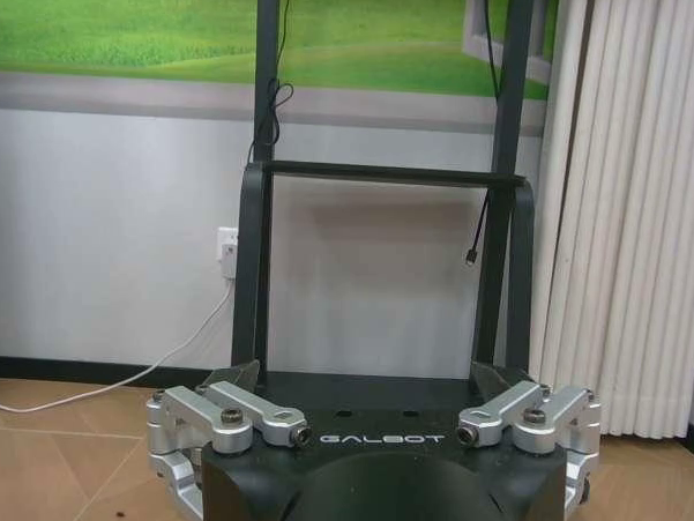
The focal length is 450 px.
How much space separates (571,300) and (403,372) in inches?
17.01

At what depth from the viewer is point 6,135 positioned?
1069mm

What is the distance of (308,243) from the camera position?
1.10 meters

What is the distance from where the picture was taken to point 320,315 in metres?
1.13

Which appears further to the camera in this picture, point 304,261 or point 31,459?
point 304,261

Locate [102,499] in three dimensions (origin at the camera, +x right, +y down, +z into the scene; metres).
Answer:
(-0.418, 0.409, 0.756)

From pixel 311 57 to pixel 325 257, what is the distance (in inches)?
18.28

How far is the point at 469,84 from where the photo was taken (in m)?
1.04

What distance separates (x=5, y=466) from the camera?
826 mm

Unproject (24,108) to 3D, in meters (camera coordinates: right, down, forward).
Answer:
(-0.762, -0.361, 1.058)

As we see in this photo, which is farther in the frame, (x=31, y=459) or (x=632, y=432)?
(x=632, y=432)

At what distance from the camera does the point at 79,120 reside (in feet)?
3.49

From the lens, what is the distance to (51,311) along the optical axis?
1.14 m

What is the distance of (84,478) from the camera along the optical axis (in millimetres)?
803

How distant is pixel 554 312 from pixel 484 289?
6.21 inches

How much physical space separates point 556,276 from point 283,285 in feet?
2.06

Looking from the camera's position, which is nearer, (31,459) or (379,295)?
(31,459)
